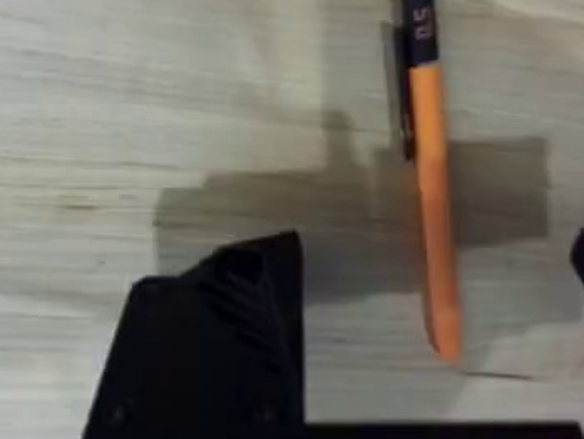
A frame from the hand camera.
1. The orange pen @ column 430, row 186 is less than 0.1 m from camera, true? Answer yes or no.
no
2. What depth does the camera see the point at column 104, row 280 at, in meters? A rough figure will do.
0.21 m
3. Please compute the straight-line distance between the point at column 104, row 280 and the orange pen @ column 430, row 186. Report lengths in meters. A rough figure will do.
0.12 m
4. From the camera's point of view, is the point at column 270, row 233 more than 0.5 m away? Answer yes or no.
no
